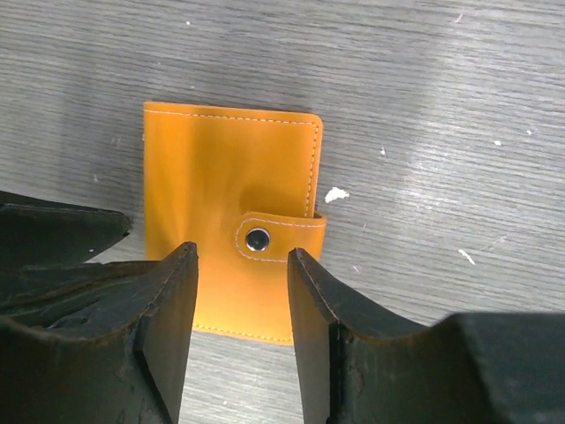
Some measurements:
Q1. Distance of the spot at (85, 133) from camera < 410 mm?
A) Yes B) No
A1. A) Yes

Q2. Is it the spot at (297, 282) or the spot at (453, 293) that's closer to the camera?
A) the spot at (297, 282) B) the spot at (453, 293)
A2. A) the spot at (297, 282)

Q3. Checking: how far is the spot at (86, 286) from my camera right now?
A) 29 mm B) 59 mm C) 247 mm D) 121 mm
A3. D) 121 mm

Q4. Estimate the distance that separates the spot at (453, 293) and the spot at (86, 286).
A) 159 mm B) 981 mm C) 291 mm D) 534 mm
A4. A) 159 mm

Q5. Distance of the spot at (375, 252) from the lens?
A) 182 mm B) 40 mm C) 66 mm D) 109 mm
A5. A) 182 mm

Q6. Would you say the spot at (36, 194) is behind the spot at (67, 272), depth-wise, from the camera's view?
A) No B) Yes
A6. B) Yes

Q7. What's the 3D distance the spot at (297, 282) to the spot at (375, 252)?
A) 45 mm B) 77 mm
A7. B) 77 mm

